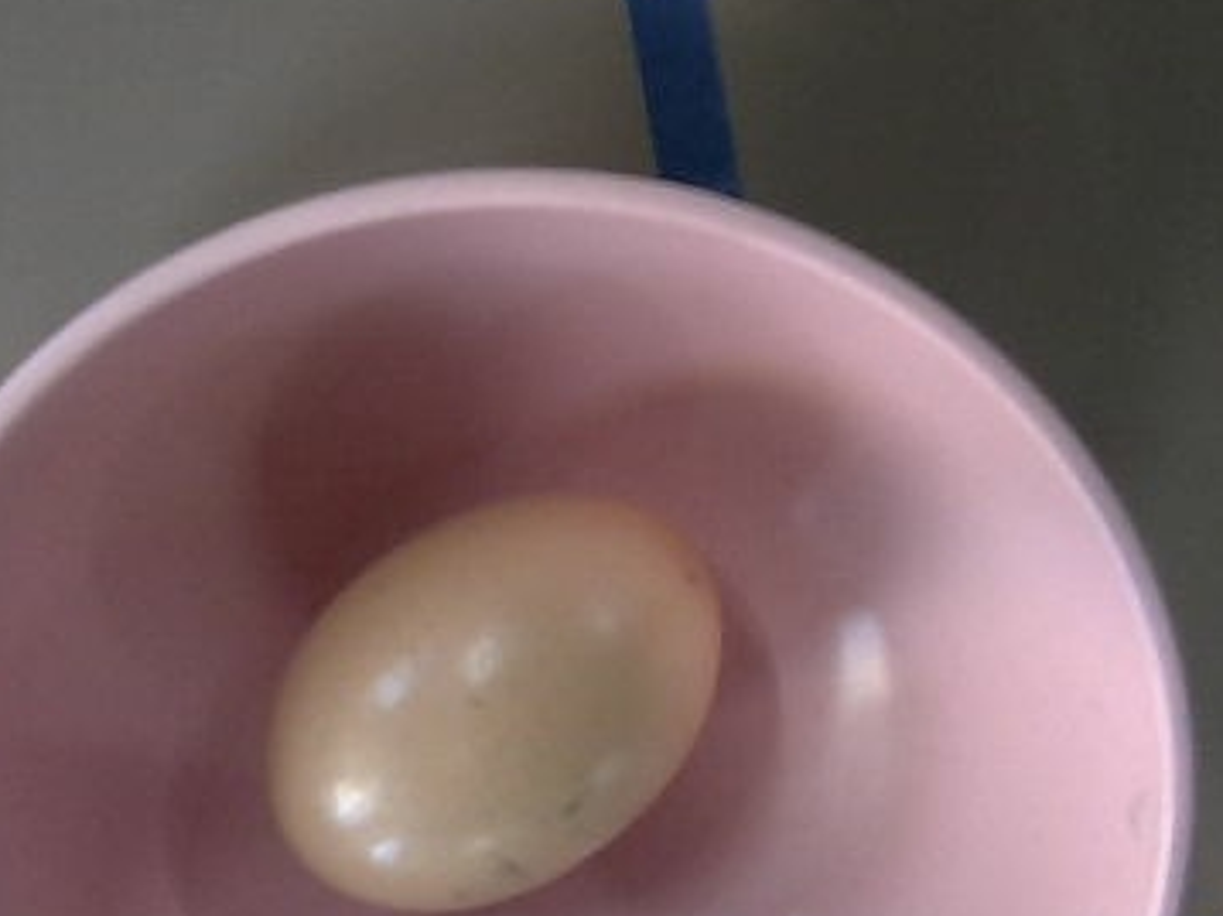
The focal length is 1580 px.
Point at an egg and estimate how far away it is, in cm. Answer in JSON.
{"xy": [490, 698], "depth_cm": 17.8}
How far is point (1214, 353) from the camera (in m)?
0.205
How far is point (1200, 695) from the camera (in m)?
0.217
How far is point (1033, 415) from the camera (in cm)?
15.0
